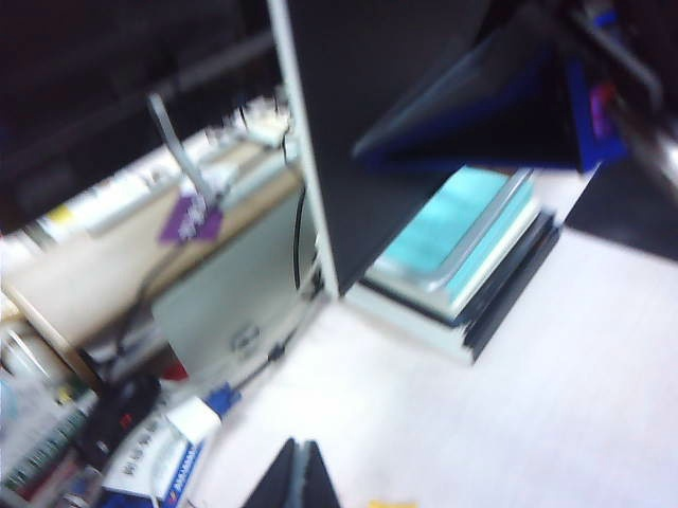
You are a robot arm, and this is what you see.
From this vantage point, how far off is pixel 256,385? The distance from the camera to pixel 256,385 is 25.0 in.
From this vantage point, how far off is pixel 611,265? The distance from the camera to pixel 611,265 is 28.2 in.
From this vantage point, how far off is pixel 83,77? The distance from the camera to pixel 83,77 is 21.3 in.
From this vantage point, how far off is pixel 565,283? The distance from the camera to pixel 565,283 is 27.6 in.
From this vantage point, how far off is pixel 639,194? The distance from the camera to pixel 639,194 is 32.0 in.
From this vantage point, how far off is pixel 584,470? The distance from the camera to pixel 584,470 is 20.1 in.
I need to know: is pixel 162,176 over 73 in from the camera? (Y/N) N
What is the distance between pixel 162,176 and pixel 256,385, measured point to point? The straight-line distance between pixel 162,176 and pixel 256,385 is 14.8 in.
